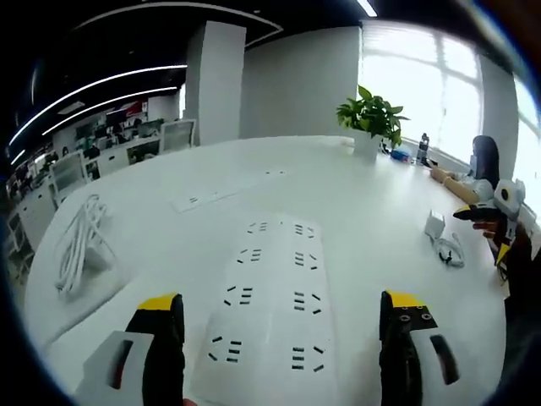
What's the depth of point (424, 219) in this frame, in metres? 0.292 metres
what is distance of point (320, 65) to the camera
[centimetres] 188.1 centimetres
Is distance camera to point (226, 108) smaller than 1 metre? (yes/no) no
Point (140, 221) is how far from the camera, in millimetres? 238 millimetres
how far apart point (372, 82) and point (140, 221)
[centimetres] 263.5 centimetres
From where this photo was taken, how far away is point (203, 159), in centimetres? 55.1 centimetres
